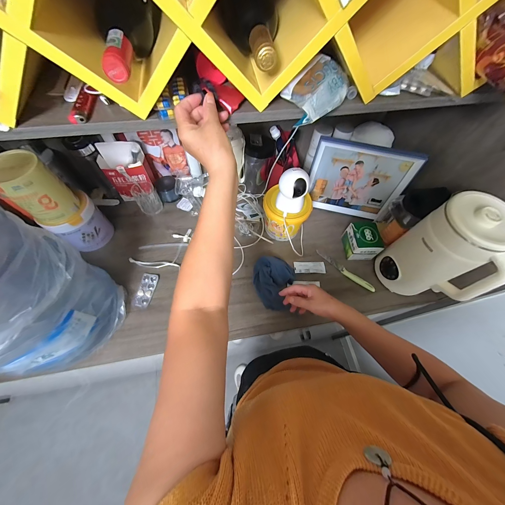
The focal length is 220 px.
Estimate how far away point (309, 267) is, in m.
0.639
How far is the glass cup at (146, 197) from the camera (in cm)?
70.2
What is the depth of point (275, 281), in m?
0.580
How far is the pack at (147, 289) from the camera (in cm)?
60.0
